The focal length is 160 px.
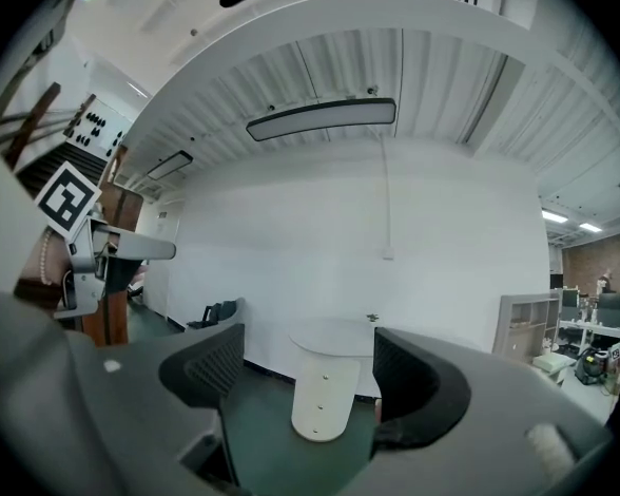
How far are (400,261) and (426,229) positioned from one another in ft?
1.167

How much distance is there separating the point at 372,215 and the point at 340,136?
97.5cm

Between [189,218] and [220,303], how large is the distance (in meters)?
1.421

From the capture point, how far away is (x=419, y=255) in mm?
1119

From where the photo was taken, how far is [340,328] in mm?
1011

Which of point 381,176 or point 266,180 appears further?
point 266,180

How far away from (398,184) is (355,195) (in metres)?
0.403

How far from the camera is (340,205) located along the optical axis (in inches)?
54.71

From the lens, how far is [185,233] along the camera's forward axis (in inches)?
78.97

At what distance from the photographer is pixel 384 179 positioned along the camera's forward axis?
131.0cm

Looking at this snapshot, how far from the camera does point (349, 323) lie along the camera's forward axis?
1.150m

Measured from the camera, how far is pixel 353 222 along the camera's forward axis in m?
1.325

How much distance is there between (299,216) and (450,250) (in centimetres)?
135.2

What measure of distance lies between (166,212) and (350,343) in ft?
11.605

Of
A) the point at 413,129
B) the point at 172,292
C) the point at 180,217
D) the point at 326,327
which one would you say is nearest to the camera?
the point at 326,327

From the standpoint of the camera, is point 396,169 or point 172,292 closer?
point 396,169

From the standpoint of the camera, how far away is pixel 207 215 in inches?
75.10

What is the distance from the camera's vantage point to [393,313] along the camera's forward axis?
1.094 m

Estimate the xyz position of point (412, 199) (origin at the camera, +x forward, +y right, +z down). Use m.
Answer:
(1.207, 0.890, -0.417)

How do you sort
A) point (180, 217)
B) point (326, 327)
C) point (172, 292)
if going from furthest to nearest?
point (180, 217), point (172, 292), point (326, 327)

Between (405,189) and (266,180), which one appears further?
(266,180)

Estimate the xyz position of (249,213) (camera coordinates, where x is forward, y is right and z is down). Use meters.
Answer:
(1.678, -0.674, -0.383)

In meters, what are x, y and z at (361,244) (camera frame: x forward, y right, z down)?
(1.274, 0.422, -0.031)
